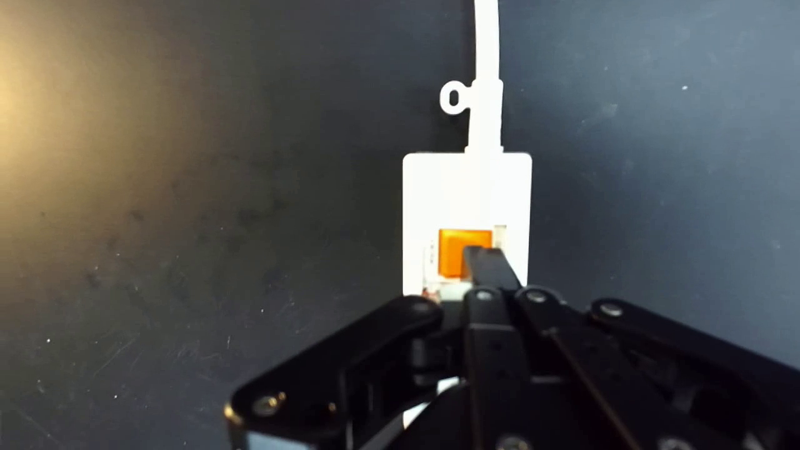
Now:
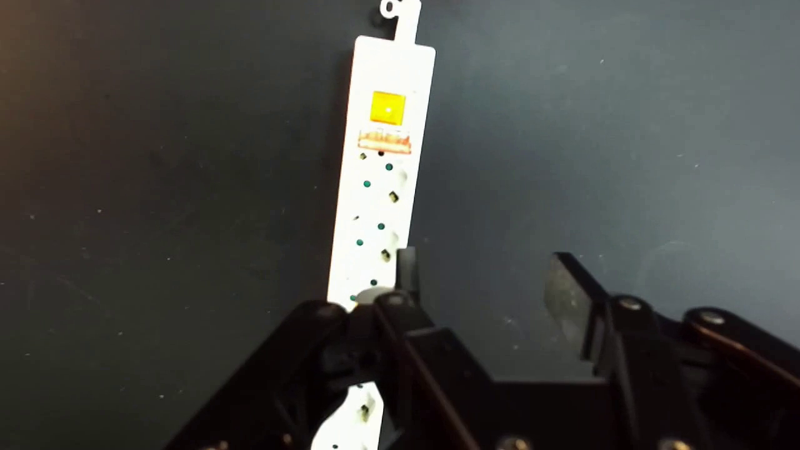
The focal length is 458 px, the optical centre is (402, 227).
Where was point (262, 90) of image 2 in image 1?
[188, 190]
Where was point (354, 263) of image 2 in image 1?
hidden
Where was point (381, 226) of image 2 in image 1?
hidden
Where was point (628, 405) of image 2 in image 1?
on the gripper
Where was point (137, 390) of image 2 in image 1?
out of view
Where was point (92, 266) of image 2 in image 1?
[48, 401]
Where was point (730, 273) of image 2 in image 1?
out of view
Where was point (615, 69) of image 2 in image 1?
[712, 91]
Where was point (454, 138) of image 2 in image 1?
hidden
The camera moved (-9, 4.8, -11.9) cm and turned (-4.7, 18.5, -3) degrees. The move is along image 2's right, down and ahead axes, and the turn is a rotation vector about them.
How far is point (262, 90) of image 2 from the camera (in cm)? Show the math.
Same point in image 1: (188, 190)
Lens distortion: small
Corrected for the turn = (188, 190) rotated by (4.7, -18.5, 3) degrees = (-34, 119)
Parallax in x = -34 - 262 = -296 px
Pixels from centre = -34 - 402 = -436 px
Depth = (focal length · move right - pixels from centre · move ahead) / parallax = (458 · (-9) - (-436) · (-11.9)) / (-296) = (-4122 - 5188.4) / (-296) = -9310.4 / (-296) = 31.5 cm
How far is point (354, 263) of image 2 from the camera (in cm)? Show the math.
Same point in image 1: hidden, so can't triangulate
Depth ≈ 34.2 cm
